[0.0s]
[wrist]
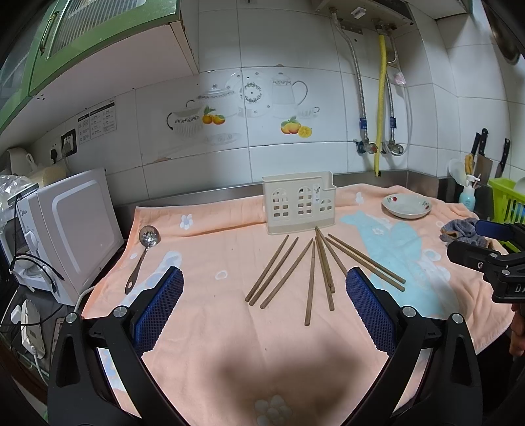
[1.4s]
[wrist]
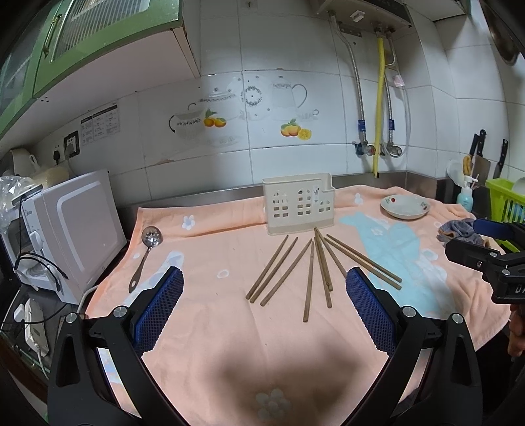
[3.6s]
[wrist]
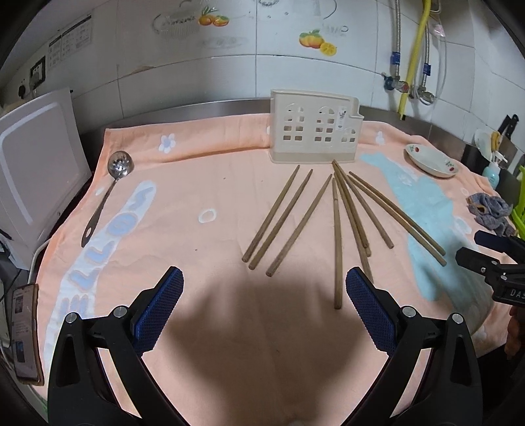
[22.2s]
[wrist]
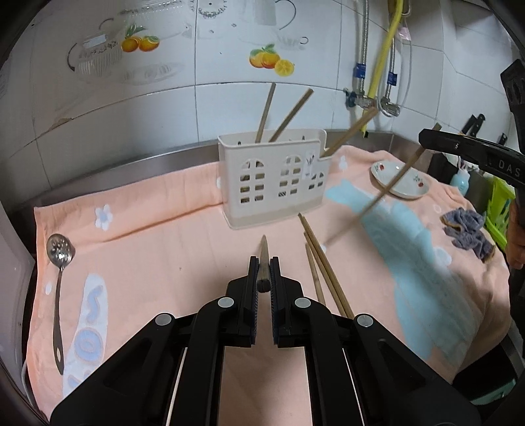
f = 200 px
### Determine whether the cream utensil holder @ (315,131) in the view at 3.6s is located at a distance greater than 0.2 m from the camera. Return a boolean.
true

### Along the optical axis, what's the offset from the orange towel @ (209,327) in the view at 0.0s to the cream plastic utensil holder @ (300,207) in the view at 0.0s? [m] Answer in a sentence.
The depth gap between the orange towel @ (209,327) in the view at 0.0s and the farther cream plastic utensil holder @ (300,207) in the view at 0.0s is 0.252 m.

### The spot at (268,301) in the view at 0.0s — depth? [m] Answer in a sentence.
The range from the camera to the spot at (268,301) in the view at 0.0s is 0.300 m.

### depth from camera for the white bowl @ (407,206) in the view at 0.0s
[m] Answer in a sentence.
From where the picture was taken, the white bowl @ (407,206) in the view at 0.0s is about 0.577 m away.

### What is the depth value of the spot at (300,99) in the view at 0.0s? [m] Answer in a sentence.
The spot at (300,99) in the view at 0.0s sits 0.542 m from the camera.

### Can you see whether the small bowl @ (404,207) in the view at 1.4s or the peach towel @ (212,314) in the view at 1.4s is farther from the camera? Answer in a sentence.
Of the two, the small bowl @ (404,207) in the view at 1.4s and the peach towel @ (212,314) in the view at 1.4s, the farther is the small bowl.

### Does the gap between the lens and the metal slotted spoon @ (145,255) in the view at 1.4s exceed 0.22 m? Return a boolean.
true

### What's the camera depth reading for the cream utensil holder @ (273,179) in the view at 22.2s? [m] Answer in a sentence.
The camera is separated from the cream utensil holder @ (273,179) in the view at 22.2s by 0.300 m.

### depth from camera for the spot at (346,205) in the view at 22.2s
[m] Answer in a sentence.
The depth of the spot at (346,205) in the view at 22.2s is 0.400 m.

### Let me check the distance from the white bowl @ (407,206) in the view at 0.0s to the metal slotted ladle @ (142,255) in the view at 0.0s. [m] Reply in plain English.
Straight-line distance, the white bowl @ (407,206) in the view at 0.0s to the metal slotted ladle @ (142,255) in the view at 0.0s: 0.838 m.

